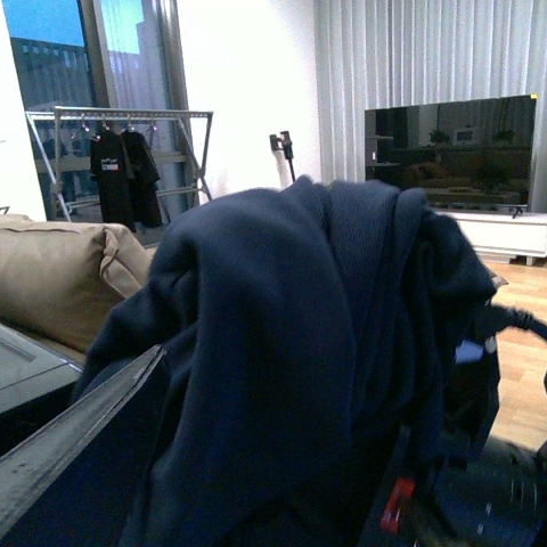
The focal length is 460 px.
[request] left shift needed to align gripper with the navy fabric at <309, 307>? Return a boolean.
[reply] True
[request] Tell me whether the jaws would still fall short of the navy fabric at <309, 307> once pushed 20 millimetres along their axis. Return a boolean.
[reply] True
